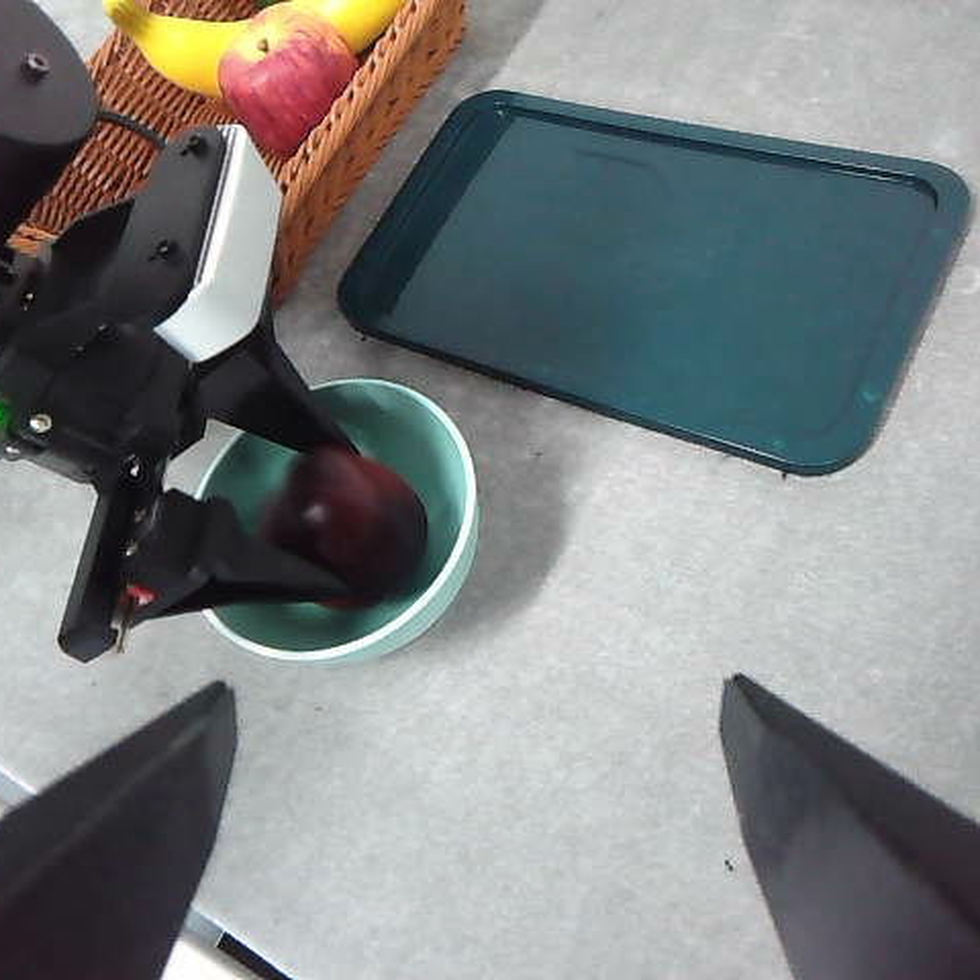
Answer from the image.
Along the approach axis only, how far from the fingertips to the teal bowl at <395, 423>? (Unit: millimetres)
247 mm
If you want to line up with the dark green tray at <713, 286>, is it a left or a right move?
Right
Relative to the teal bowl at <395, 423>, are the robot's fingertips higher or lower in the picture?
Lower
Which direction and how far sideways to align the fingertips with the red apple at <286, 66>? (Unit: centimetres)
Left by 9.6 cm
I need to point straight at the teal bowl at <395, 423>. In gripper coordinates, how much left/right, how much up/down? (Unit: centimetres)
Left by 3.3 cm and down by 3.7 cm
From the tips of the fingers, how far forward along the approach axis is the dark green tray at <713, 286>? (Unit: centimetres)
32.0 cm
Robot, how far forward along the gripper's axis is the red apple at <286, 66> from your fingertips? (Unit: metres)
0.405 m
